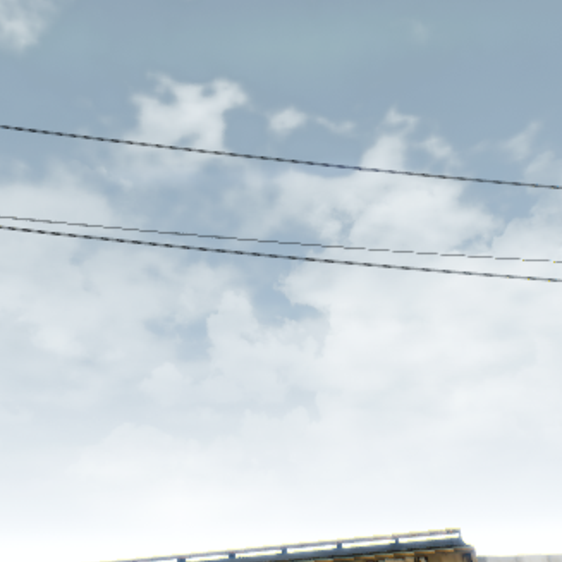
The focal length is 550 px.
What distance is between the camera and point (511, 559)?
20345mm

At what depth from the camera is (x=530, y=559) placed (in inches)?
807

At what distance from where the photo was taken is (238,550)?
453 inches

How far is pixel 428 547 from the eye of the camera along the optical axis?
9517 millimetres
